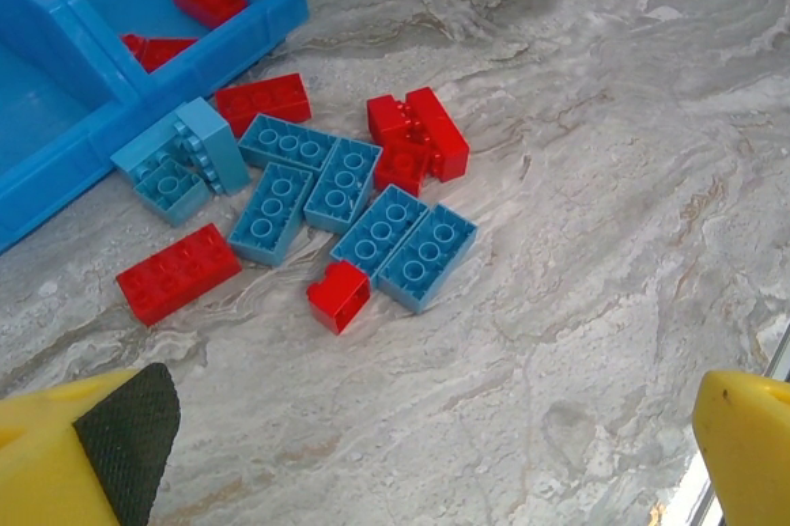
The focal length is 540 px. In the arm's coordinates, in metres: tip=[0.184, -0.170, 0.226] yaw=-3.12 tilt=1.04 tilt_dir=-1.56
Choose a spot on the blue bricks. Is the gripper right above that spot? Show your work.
Blue bricks: at (341, 180)
Going straight down, the gripper lands at: (419, 502)
Offset right in the picture ≈ -0.055 m
Offset up in the picture ≈ 0.189 m
Picture right, in the arm's axes = (cos(yaw), sin(yaw)) = (cos(-3.12), sin(-3.12)) = (-1.000, -0.022)
Picture up, in the arm's axes = (-sin(yaw), cos(yaw)) = (0.022, -1.000)
Move = offset right * picture right + offset up * picture up = -0.055 * (-1.000, -0.022) + 0.189 * (0.022, -1.000) = (0.059, -0.188) m
Target = tip + move = (0.184, -0.170) + (0.059, -0.188) = (0.243, -0.358) m
Distance to move = sqrt(0.059^2 + (-0.188)^2) = 0.197 m
Lined up (within 0.02 m)? 0.197 >= 0.02, so no
